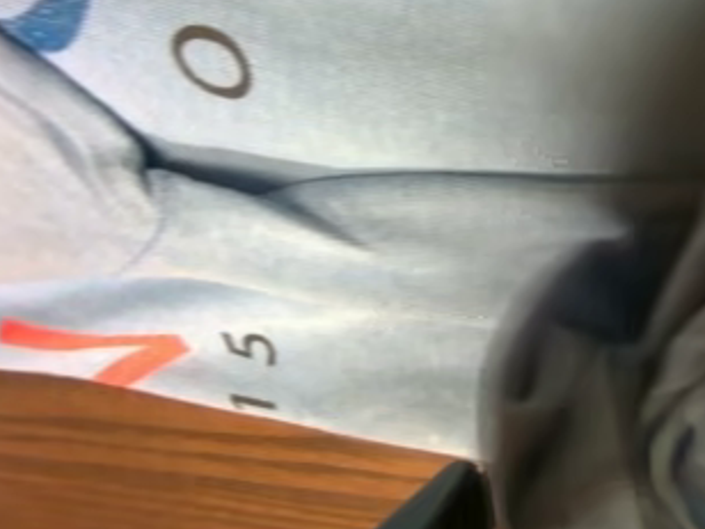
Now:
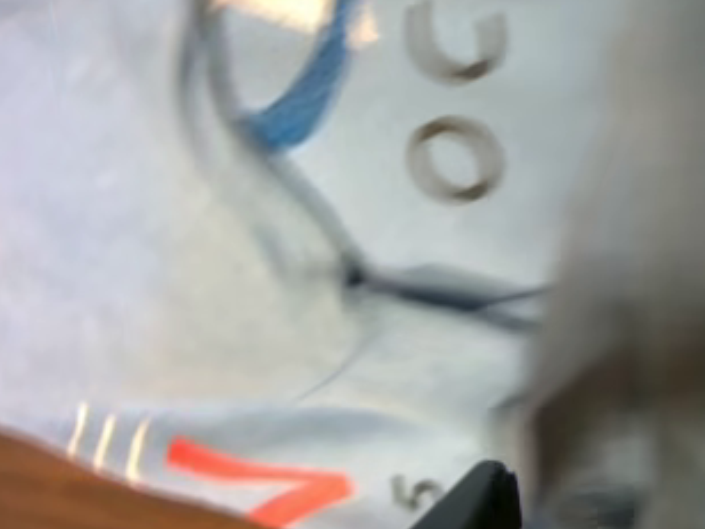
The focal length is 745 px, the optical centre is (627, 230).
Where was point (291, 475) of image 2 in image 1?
[127, 341]
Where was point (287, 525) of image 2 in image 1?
[133, 384]
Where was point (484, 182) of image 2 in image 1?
[245, 81]
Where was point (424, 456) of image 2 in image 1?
[248, 314]
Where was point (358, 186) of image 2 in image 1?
[130, 86]
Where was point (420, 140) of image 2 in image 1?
[179, 43]
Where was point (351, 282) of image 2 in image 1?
[143, 169]
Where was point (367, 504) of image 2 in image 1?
[204, 357]
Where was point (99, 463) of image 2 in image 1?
out of view
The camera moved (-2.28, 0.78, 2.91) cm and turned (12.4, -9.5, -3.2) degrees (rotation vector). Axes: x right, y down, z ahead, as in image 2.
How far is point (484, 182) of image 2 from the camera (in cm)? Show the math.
In image 1: (245, 81)
Lens distortion: small
With the camera's turn undone = (245, 81) rotated by (-12.4, 9.5, 3.2) degrees = (400, 233)
Shift in x = 400 - 484 = -84 px
Pixels from centre = 400 - 627 = -227 px
Depth = (focal length * move right - pixels from centre * move ahead) / shift = (745 * (-2.28) - (-227) * 2.91) / (-84) = (-1698.6 - (-660.57)) / (-84) = -1038.03 / (-84) = 12.4 cm
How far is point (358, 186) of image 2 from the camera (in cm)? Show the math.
In image 1: (130, 86)
Lens distortion: small
With the camera's turn undone = (130, 86) rotated by (-12.4, 9.5, 3.2) degrees = (303, 233)
Shift in x = 303 - 358 = -55 px
Pixels from centre = 303 - 627 = -324 px
Depth = (focal length * move right - pixels from centre * move ahead) / shift = (745 * (-2.28) - (-324) * 2.91) / (-55) = (-1698.6 - (-942.84)) / (-55) = -755.76 / (-55) = 13.7 cm
